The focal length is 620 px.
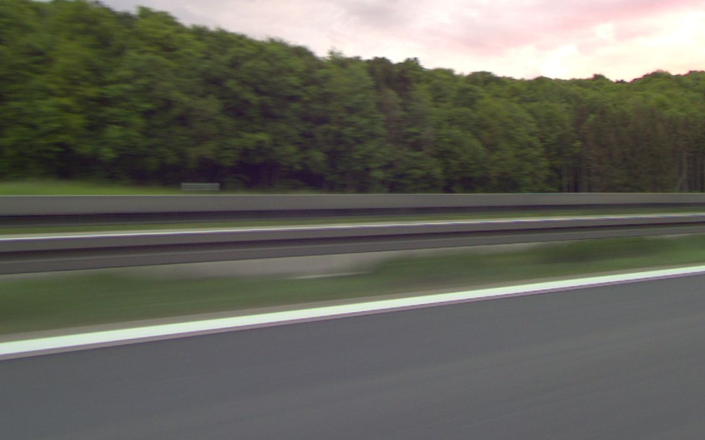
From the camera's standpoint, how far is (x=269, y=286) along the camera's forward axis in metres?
7.72

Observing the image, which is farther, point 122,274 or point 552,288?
point 552,288

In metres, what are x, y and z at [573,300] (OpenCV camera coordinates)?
(2.57, 0.89, 7.54)

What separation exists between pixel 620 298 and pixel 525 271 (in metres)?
2.06

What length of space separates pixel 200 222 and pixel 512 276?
452 cm

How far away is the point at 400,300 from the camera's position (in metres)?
7.17

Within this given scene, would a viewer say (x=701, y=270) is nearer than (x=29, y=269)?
No

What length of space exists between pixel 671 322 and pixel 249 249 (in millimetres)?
4476

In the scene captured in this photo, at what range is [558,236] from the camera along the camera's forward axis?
10.00 m

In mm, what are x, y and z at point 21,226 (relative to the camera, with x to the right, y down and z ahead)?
(-4126, 81, 7584)

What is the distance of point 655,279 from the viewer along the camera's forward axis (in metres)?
9.08

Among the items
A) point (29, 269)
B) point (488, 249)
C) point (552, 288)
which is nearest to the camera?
point (29, 269)

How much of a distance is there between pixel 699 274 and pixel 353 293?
5.65m

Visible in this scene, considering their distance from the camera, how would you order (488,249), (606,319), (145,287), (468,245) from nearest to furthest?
(606,319) < (145,287) < (468,245) < (488,249)

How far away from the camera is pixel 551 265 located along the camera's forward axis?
9.66 metres

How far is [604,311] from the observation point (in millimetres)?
7028

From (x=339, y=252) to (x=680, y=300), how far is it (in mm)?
4156

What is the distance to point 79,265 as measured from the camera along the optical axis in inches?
237

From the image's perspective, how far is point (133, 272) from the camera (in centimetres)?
747

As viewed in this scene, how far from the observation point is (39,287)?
6849 millimetres

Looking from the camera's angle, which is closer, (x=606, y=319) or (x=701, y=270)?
(x=606, y=319)

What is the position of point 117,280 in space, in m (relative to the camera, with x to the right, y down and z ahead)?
(-2.79, 0.69, 7.31)

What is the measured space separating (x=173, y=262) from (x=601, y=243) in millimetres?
8530
